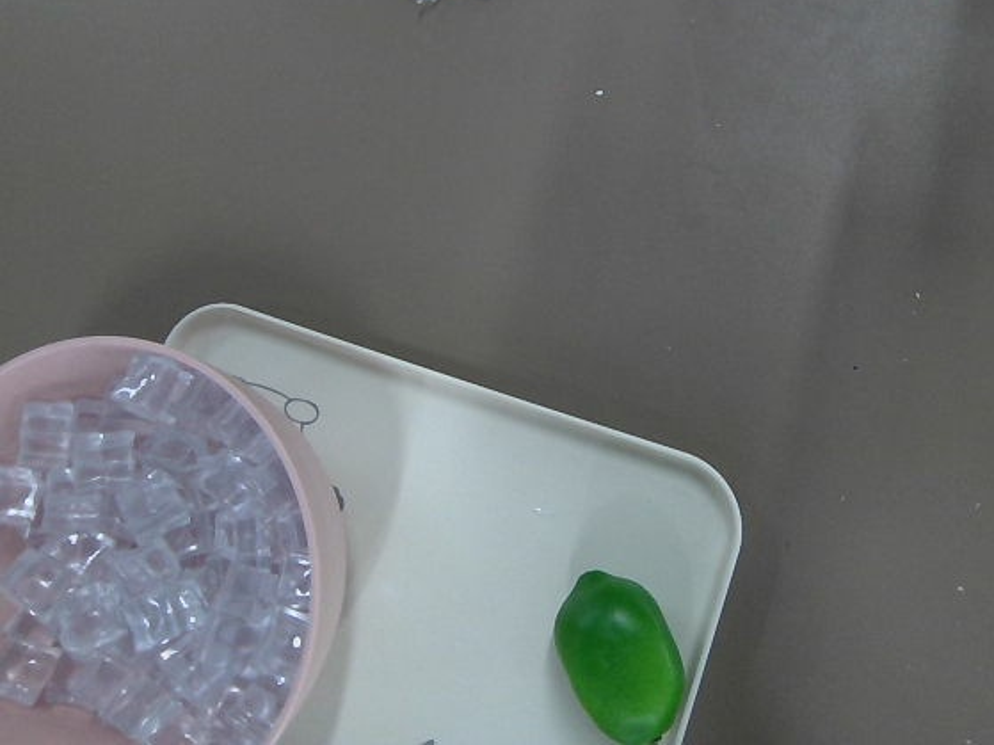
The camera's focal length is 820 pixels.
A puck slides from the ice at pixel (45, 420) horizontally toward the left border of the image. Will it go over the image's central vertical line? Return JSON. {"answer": "no"}
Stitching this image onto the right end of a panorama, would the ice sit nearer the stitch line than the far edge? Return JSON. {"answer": "yes"}
